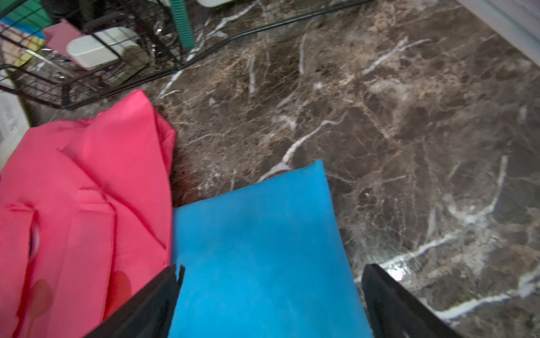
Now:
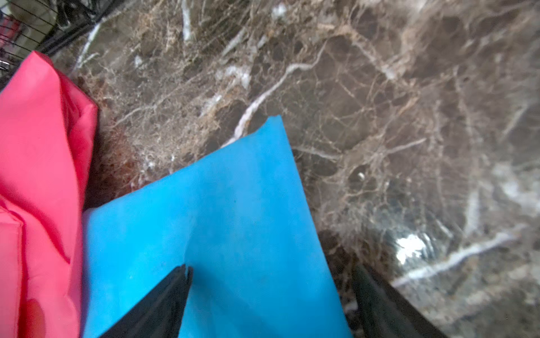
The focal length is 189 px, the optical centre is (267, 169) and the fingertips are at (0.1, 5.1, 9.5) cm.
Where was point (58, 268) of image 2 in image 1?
[150, 249]
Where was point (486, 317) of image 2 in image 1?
[439, 286]
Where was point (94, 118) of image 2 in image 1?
[174, 140]
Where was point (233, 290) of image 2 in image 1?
[282, 273]
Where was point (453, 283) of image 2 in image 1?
[421, 264]
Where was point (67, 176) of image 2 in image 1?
[160, 182]
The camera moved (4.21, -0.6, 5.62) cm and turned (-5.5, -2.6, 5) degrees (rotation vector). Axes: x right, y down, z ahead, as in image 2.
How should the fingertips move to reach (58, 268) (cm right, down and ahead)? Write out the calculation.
Match in image 1: (150, 249)
Lens distortion: small
Corrected for the turn = (150, 249) rotated by (5.5, 2.6, -5) degrees = (172, 235)
Disparity in x = 172 - 58 = 114 px
Pixels from centre = 172 - 267 = -95 px
Depth = (focal length · move right - pixels from centre · move ahead) / disparity = (189 · 4.21 - (-95) · 5.62) / 114 = (795.69 - (-533.9)) / 114 = 1329.59 / 114 = 11.7 cm
Right of the camera ≈ -13.0 cm
Down from the camera ≈ 5.7 cm
From the fingertips = (right, down, depth) - fingertips = (-13.0, 5.7, 11.7) - (0.1, 5.1, 9.5) = (-13.1, 0.6, 2.2) cm
Between the fingers? no
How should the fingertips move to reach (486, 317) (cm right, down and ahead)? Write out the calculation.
Match in image 1: (439, 286)
Lens distortion: small
Corrected for the turn = (439, 286) rotated by (5.5, 2.6, -5) degrees = (455, 251)
Disparity in y = 251 - 317 = -66 px
Pixels from centre = 251 - 169 = 82 px
Depth = (focal length · move down - pixels from centre · move ahead) / disparity = (189 · (-0.6) - 82 · 5.62) / (-66) = (-113.4 - 460.84) / (-66) = -574.24 / (-66) = 8.7 cm
Right of the camera ≈ 10.1 cm
Down from the camera ≈ 6.4 cm
From the fingertips = (right, down, depth) - fingertips = (10.1, 6.4, 8.7) - (0.1, 5.1, 9.5) = (10.0, 1.3, -0.8) cm
Between the fingers? no
